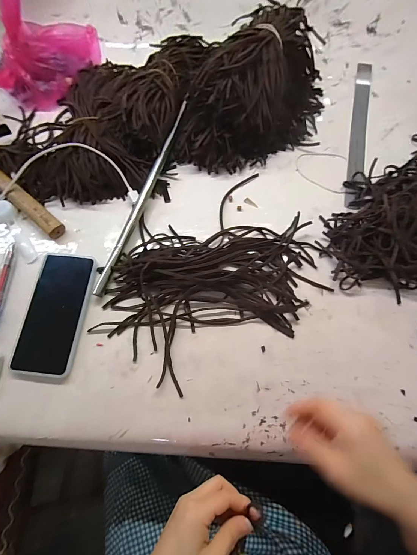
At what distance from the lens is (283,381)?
316mm

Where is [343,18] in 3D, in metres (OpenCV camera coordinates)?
(0.241, -0.458, 0.525)

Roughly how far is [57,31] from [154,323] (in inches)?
19.78

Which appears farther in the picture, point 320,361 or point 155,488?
point 155,488

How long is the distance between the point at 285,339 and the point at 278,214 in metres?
0.188

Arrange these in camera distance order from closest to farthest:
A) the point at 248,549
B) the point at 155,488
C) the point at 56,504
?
the point at 248,549 < the point at 155,488 < the point at 56,504

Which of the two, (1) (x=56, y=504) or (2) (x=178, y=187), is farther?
(1) (x=56, y=504)

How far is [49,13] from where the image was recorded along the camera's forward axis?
0.554 metres

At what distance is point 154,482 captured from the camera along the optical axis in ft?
1.273

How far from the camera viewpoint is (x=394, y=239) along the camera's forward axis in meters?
0.342

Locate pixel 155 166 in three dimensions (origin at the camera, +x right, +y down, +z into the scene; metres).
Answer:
(-0.081, -0.168, 0.429)

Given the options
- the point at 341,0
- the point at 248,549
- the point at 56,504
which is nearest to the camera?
the point at 248,549

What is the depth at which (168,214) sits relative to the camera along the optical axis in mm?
417

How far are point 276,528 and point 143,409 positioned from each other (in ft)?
0.752

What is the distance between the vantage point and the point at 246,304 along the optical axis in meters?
0.348

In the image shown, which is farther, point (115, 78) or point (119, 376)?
point (115, 78)

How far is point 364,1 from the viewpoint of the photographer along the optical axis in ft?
1.687

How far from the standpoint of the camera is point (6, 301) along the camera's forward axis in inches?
14.16

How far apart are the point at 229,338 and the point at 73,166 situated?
0.335m

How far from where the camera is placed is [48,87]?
488mm

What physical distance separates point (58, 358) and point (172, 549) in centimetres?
23.5

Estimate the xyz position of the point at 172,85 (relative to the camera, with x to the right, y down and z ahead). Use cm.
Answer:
(-5.6, -29.4, 44.5)

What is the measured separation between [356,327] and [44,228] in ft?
1.486
